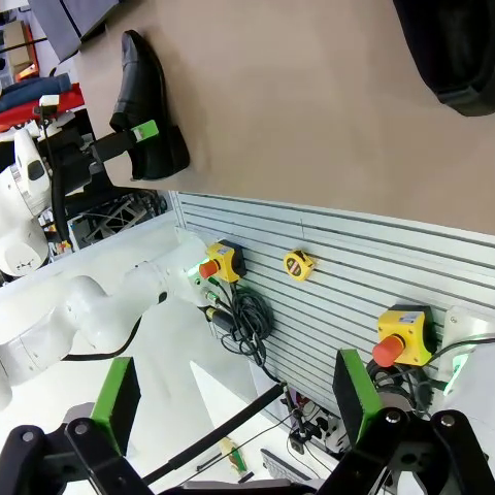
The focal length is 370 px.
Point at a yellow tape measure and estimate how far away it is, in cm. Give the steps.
Pixel: (299, 265)
Edge pixels: (285, 255), (309, 273)
Size in pixels = sqrt((309 - 285)^2 + (273 - 255)^2) = 30 px
Actual size: about 6.0 cm
Distance from the camera = focal length * actual size / size in pixels = 370 * 6.0 / 30 = 74.0 cm
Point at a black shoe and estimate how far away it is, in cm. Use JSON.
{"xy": [160, 157], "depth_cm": 59.4}
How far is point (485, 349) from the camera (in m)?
0.420
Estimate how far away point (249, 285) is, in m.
0.941
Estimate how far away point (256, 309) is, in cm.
92.7
